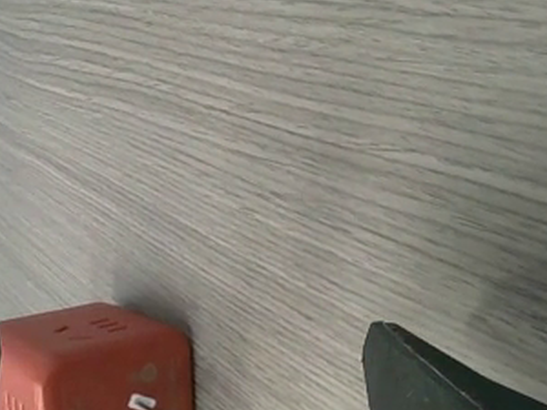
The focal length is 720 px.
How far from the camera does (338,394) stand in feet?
0.628

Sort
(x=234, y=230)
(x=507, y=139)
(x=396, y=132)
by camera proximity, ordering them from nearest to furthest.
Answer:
(x=507, y=139) → (x=396, y=132) → (x=234, y=230)

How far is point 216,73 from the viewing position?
0.714ft

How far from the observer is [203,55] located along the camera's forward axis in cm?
22.2

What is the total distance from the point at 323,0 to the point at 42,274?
0.213 m

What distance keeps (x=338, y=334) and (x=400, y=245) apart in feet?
0.108

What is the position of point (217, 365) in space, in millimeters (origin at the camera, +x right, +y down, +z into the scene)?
(-18, 53, 232)

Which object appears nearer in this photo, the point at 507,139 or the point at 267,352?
the point at 507,139

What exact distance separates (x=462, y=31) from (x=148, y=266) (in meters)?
0.146

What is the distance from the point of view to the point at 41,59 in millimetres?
311

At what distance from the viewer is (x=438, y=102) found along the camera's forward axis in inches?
6.32

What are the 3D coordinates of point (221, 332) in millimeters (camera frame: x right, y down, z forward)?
(-17, 41, 228)

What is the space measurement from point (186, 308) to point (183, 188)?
41mm

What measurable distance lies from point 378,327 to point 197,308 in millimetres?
104

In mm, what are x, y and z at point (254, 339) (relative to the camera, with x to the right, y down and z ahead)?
(-6, 41, 216)

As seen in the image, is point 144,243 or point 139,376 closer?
point 139,376

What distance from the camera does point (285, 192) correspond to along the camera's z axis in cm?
20.0

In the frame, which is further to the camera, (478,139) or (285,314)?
(285,314)

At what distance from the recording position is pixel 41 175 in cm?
32.4

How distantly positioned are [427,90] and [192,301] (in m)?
0.114

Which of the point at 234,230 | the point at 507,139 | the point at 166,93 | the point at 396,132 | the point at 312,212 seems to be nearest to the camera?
the point at 507,139

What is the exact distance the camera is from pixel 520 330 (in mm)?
151

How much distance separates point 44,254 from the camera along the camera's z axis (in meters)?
0.330
